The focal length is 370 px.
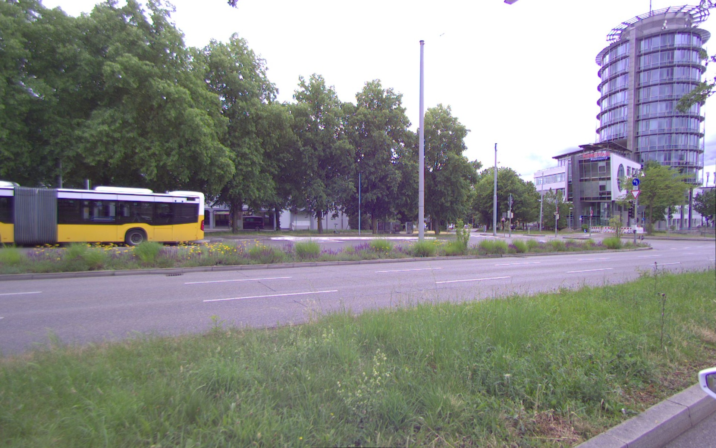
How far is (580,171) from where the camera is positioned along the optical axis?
241 feet

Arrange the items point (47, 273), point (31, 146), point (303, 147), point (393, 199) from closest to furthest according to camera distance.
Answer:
point (47, 273), point (31, 146), point (303, 147), point (393, 199)

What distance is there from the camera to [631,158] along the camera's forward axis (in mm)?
79857

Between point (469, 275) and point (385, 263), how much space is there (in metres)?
4.17

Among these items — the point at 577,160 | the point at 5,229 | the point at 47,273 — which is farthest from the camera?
the point at 577,160

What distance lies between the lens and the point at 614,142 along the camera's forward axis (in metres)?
77.4

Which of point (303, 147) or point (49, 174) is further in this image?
point (303, 147)

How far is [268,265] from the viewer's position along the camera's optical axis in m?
14.1

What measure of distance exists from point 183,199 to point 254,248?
881 cm

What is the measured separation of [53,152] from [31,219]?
224 inches

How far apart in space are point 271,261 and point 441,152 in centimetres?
3158

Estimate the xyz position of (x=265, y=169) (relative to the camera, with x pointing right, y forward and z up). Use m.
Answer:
(-8.37, 32.19, 4.80)

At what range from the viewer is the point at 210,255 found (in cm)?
1361

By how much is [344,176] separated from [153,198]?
19.0 metres

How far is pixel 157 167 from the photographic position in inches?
928

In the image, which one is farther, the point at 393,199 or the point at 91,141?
the point at 393,199

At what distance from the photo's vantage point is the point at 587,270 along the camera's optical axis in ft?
41.0

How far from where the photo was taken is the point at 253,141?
29003 millimetres

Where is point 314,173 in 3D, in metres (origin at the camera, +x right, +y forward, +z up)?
(-4.38, 35.01, 4.92)

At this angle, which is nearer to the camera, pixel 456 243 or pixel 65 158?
pixel 456 243

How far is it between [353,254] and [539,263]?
7679mm

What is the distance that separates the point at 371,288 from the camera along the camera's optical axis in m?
8.65

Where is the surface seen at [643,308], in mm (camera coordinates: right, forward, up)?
(4190, 5437, -1169)
